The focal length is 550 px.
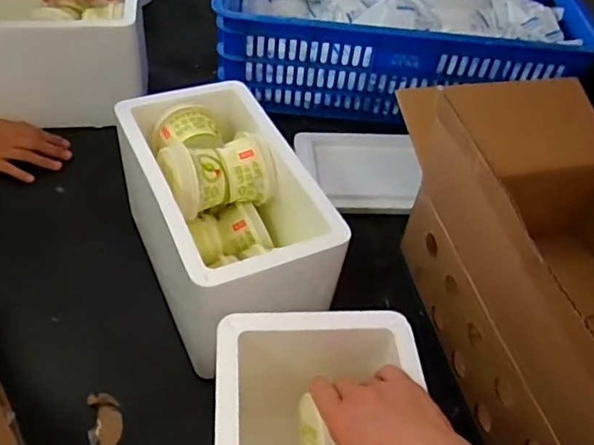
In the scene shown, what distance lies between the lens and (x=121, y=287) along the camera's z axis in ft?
2.193

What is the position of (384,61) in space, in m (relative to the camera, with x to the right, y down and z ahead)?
(0.135, -0.252, 0.852)

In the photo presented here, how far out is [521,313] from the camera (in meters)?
0.473

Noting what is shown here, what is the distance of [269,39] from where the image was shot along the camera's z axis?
2.733 feet

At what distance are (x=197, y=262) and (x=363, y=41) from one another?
1.634 ft

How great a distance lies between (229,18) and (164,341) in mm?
478

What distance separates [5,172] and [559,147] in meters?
0.774

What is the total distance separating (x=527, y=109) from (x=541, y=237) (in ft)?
0.608

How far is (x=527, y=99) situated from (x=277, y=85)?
0.377 m

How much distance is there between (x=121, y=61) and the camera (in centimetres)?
79.1

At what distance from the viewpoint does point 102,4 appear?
0.779 m

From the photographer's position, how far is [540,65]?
0.846 meters

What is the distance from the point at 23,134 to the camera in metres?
0.791

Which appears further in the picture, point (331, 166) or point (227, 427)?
point (331, 166)

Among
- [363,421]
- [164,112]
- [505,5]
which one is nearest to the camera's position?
[363,421]

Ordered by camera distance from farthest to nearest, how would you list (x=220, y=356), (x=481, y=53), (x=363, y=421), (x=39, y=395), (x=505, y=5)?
(x=505, y=5) > (x=481, y=53) > (x=39, y=395) > (x=220, y=356) > (x=363, y=421)

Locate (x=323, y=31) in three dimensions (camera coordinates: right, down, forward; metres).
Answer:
(0.039, -0.286, 0.816)

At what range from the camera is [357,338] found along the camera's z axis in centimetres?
48.2

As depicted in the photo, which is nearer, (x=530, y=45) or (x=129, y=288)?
(x=129, y=288)

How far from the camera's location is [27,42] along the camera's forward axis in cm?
76.0

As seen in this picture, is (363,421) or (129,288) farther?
(129,288)

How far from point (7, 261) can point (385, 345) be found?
0.514 m

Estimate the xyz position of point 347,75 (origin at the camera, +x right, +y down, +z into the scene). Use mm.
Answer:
(80, -236, 876)
